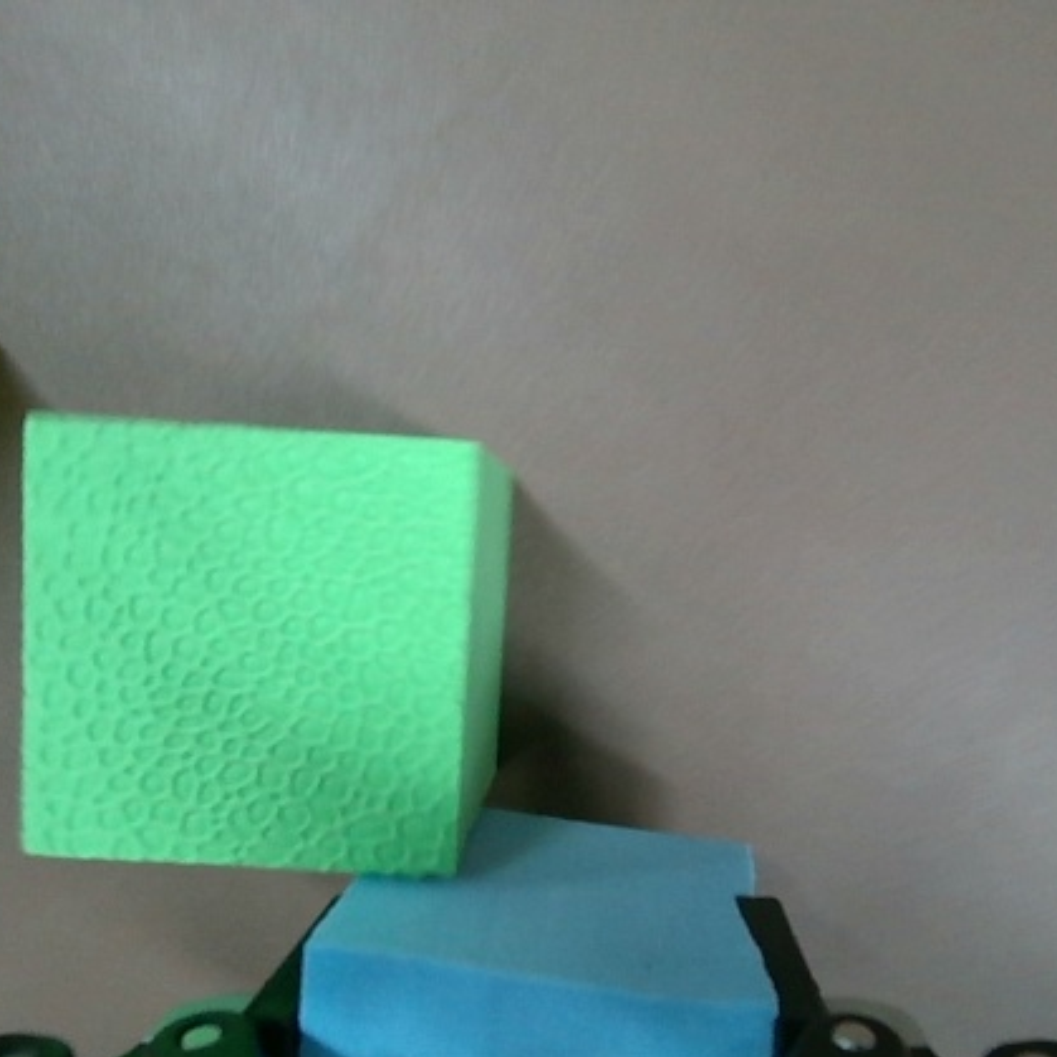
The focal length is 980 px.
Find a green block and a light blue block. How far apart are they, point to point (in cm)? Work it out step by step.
Green block: at (258, 644), depth ≈ 13.0 cm
Light blue block: at (536, 1045), depth ≈ 11.4 cm
Gap across the image ≈ 6.0 cm
Depth gap = 13.0 − 11.4 = 1.6 cm
Distance = √(gap across the image² + depth gap²) = √(6.0² + 1.6²) = 6.2 cm
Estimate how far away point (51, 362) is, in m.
0.188
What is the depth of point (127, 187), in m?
0.186
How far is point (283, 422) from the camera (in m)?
0.190
